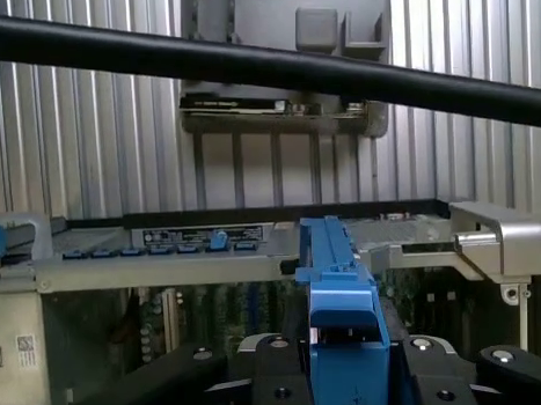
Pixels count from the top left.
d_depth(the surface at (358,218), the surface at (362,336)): 324 millimetres
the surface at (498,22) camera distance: 438 millimetres
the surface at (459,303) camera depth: 446 millimetres
